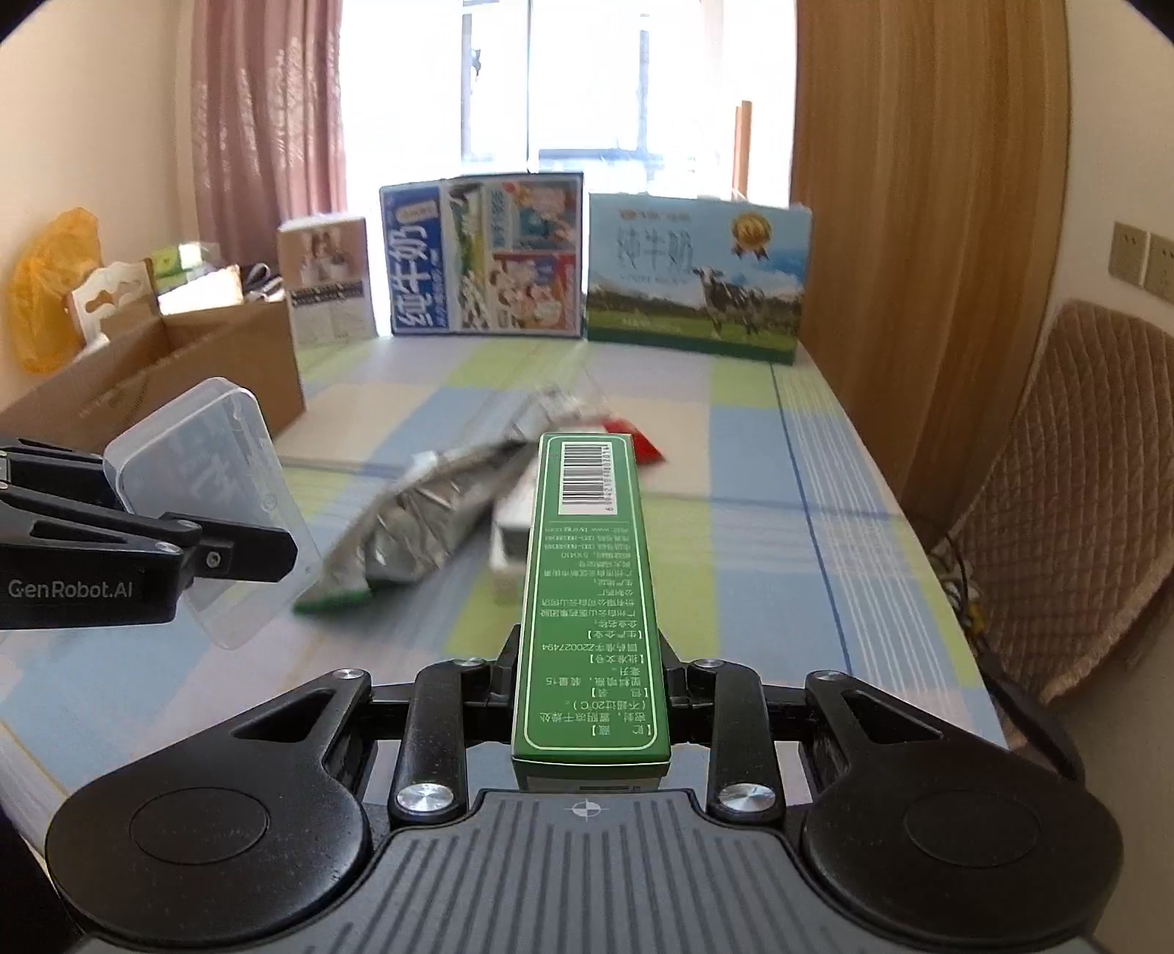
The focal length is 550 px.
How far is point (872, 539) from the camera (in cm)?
36.7
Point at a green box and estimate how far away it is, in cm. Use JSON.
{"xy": [588, 713], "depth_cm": 9.0}
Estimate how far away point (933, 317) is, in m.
0.700
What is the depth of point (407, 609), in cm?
30.9
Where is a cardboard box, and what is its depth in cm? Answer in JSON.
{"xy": [148, 372], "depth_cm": 30.2}
